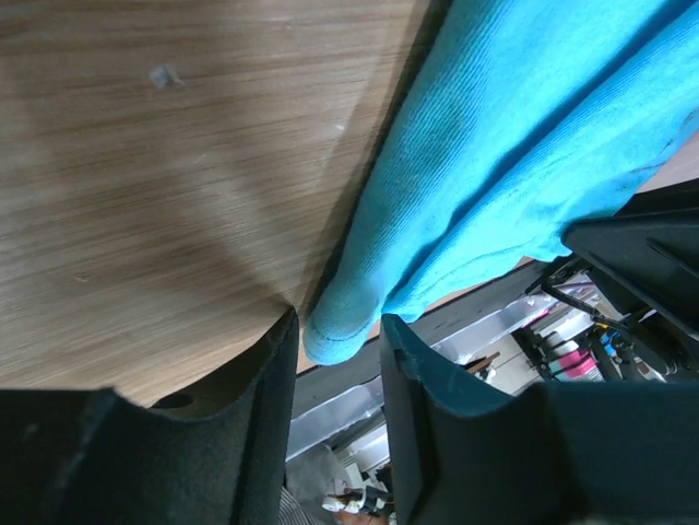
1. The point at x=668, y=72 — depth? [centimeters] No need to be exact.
10 centimeters.
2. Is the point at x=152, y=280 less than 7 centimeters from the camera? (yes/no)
No.
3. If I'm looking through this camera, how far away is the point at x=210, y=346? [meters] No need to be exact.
0.14 meters.
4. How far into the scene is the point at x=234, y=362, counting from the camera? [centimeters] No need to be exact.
10 centimeters.
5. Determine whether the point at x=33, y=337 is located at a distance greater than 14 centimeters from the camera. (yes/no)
No.
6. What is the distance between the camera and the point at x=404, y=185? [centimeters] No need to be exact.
9 centimeters.
